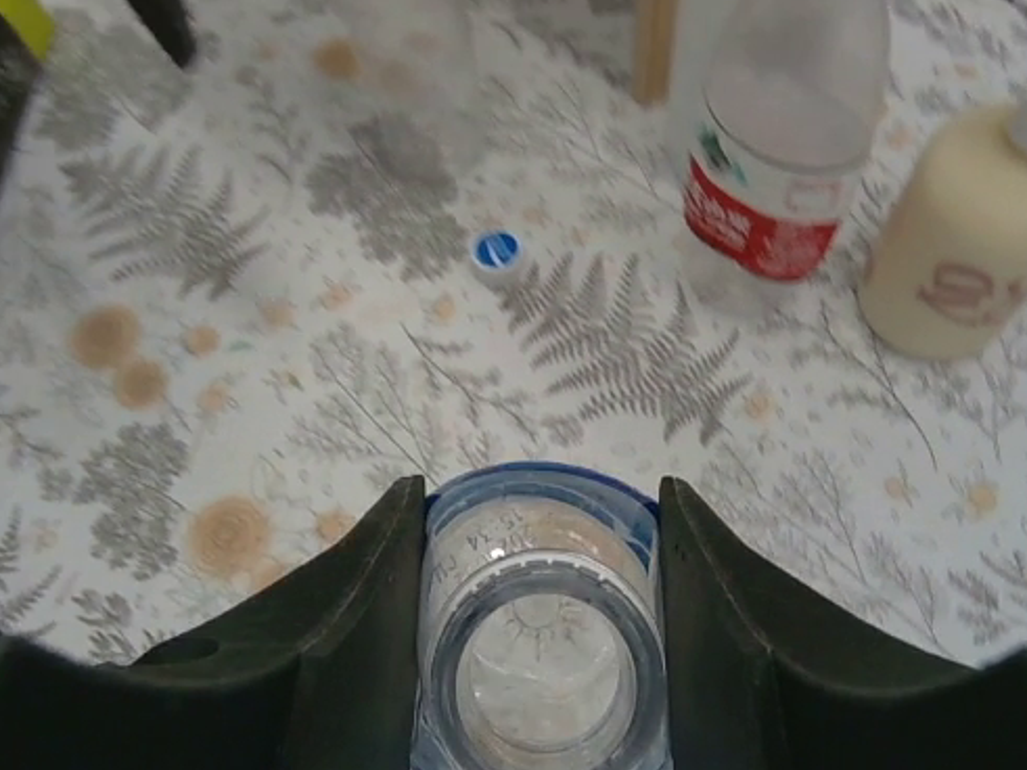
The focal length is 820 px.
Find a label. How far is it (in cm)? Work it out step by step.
Position in the image: (758, 212)
Edge pixels: (687, 189), (837, 224)
Size in the image = sqrt((837 - 687)**2 + (224 - 189)**2) = 154 px
Actual size ~ 7.4 cm
Depth = focal length * actual size / size in the image = 820 * 7.4 / 154 = 39.4 cm
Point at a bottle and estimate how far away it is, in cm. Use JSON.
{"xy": [1005, 195], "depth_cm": 33.2}
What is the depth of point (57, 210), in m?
0.498
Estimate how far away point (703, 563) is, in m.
0.101
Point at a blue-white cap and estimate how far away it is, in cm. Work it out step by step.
Position in the image: (498, 258)
Edge pixels: (471, 259), (528, 259)
Size in the image = 528 - 471 = 57 px
Actual size ~ 3.1 cm
Depth = focal length * actual size / size in the image = 820 * 3.1 / 57 = 44.6 cm
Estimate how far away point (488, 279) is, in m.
0.459
